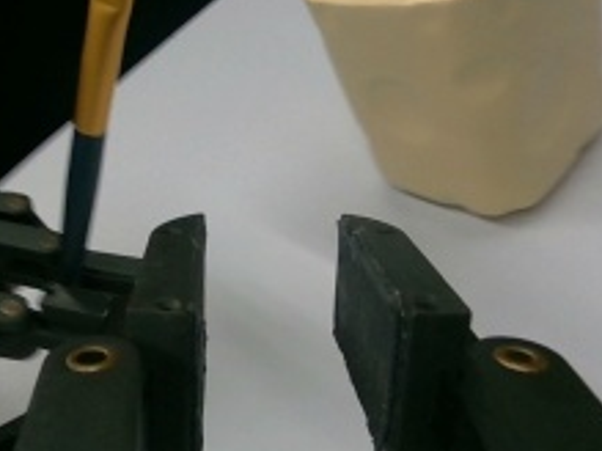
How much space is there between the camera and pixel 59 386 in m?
0.062

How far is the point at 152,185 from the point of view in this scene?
39.8 centimetres

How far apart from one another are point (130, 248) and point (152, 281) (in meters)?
0.293

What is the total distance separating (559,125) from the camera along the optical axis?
0.245 meters

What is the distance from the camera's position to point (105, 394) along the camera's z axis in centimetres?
6.2

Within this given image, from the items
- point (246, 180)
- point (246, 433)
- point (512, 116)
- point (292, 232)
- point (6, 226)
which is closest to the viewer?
point (6, 226)

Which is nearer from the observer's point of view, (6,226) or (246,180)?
(6,226)

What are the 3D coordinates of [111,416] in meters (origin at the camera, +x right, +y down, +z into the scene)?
(-0.019, 0.019, 0.059)

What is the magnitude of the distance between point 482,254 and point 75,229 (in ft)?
0.579

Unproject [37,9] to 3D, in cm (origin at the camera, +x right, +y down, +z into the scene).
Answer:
(-45.4, -37.2, 97.6)

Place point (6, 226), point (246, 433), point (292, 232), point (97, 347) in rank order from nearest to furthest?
1. point (97, 347)
2. point (6, 226)
3. point (246, 433)
4. point (292, 232)

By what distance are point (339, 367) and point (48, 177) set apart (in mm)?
323

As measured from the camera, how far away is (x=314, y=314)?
0.272 metres

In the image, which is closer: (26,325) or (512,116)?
(26,325)

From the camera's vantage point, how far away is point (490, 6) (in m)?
0.195

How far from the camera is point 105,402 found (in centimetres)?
6.0

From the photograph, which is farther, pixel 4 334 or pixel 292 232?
pixel 292 232

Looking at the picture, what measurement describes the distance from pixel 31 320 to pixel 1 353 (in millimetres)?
14

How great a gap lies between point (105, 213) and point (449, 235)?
0.770 feet

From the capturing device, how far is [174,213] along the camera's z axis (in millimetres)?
367

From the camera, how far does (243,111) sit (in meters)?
0.419

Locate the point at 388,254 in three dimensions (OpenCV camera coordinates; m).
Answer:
(0.012, 0.004, 0.090)
